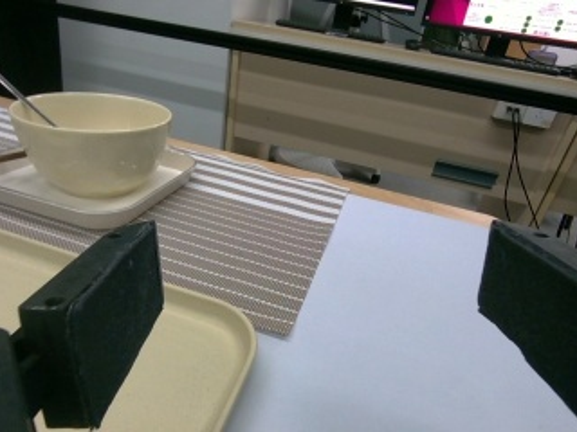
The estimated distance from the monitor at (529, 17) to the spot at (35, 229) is 166 centimeters.
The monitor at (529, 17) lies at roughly 137 centimeters from the camera.
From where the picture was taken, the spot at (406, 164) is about 141 centimeters away.
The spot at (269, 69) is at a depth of 140 centimeters.
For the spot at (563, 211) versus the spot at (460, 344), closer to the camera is the spot at (460, 344).
